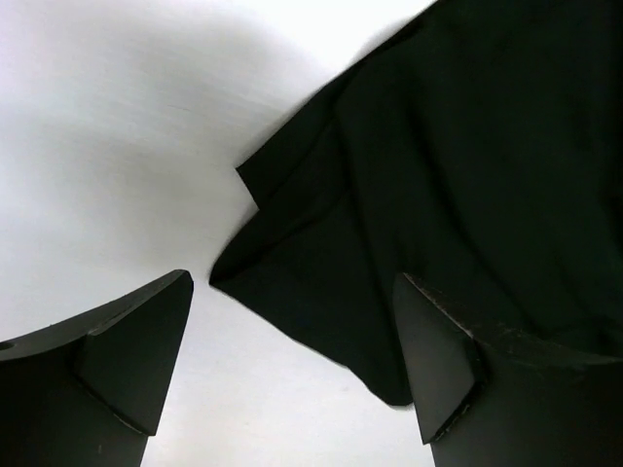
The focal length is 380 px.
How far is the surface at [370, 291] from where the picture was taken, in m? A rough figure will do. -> Roughly 0.27 m.
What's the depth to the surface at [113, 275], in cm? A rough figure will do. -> The camera is 24 cm from the surface at [113, 275].
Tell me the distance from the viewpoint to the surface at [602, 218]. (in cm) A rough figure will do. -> Its depth is about 27 cm.
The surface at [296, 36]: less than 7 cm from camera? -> Nope.
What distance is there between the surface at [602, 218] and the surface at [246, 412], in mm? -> Looks like 324 mm.
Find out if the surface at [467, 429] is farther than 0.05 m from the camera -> Yep.
